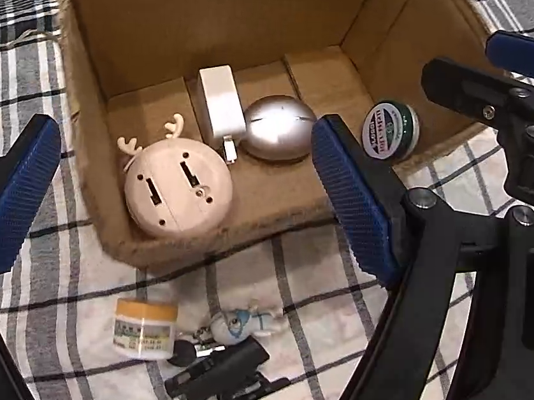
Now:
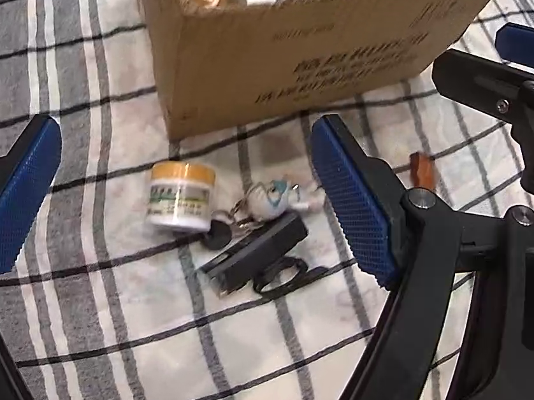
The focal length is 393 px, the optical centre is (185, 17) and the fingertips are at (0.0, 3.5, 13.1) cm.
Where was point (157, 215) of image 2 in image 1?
[120, 347]
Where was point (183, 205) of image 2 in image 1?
[144, 342]
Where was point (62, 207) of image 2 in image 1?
[38, 324]
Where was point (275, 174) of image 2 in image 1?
[241, 298]
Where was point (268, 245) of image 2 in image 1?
[228, 371]
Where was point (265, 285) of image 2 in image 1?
[228, 397]
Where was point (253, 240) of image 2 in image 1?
[216, 364]
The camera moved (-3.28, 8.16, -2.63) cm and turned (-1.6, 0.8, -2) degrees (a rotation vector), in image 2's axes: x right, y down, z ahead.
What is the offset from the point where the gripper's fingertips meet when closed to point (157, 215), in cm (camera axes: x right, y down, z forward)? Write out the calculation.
Match in image 1: (120, 347)
Lens distortion: too large to triangulate
Depth by eye ≈ 20.5 cm
Right of the camera ≈ -1.7 cm
Down from the camera ≈ 11.4 cm
Offset = (right, down, depth) - fingertips = (-1.7, 11.4, 20.5) - (0.0, 3.5, 13.1) = (-1.7, 7.9, 7.4) cm
Between the fingers? no
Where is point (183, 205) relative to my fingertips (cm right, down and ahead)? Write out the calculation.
Match in image 1: (144, 342)
Lens distortion: too large to triangulate
Depth by eye ≈ 20.6 cm
Right of the camera ≈ -0.1 cm
Down from the camera ≈ 10.7 cm
Offset = (right, down, depth) - fingertips = (-0.1, 10.7, 20.6) - (0.0, 3.5, 13.1) = (-0.1, 7.2, 7.5) cm
Between the fingers? no
